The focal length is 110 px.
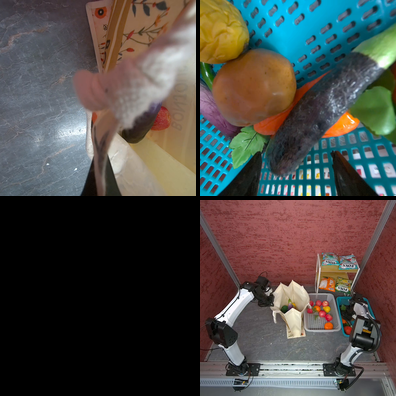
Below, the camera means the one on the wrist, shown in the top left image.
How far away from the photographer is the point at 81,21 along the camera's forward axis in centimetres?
24.3

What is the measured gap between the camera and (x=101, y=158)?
8.2 centimetres

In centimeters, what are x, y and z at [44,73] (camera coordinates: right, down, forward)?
(-11.9, -5.0, 24.6)

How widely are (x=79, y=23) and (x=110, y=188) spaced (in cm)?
27.5

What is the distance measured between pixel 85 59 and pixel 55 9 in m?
0.108

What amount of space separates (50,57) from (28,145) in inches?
7.96

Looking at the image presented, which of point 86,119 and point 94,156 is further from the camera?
point 86,119

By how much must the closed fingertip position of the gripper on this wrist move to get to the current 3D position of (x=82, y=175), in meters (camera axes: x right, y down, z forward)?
(-0.047, 0.168, 0.240)

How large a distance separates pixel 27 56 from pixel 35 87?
61 mm

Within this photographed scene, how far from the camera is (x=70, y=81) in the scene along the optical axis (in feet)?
0.869

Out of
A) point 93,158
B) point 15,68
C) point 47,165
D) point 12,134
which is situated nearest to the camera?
point 93,158

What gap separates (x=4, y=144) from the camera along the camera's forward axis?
0.842ft

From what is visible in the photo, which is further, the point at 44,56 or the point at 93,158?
the point at 44,56

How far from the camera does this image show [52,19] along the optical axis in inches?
9.00

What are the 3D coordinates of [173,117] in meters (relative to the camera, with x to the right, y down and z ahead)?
(0.175, 0.043, 0.253)

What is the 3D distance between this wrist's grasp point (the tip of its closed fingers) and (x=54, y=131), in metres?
0.220

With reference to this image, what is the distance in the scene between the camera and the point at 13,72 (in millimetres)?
231

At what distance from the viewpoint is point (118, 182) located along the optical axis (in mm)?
107

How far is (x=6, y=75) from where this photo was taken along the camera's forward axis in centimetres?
22.9

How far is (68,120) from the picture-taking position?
0.285 m

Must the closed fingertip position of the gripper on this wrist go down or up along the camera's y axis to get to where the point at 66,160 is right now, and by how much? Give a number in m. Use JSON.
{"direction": "down", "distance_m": 0.113}

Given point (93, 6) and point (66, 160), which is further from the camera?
point (66, 160)

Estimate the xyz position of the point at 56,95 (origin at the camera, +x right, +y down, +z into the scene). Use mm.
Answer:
(-98, -7, 264)

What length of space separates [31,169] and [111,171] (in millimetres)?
305

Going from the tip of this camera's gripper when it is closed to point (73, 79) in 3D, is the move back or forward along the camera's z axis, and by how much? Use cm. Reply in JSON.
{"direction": "forward", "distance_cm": 17.1}

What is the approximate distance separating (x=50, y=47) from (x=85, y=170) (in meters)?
0.325

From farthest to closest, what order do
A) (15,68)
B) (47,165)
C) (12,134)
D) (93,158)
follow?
(47,165), (12,134), (15,68), (93,158)
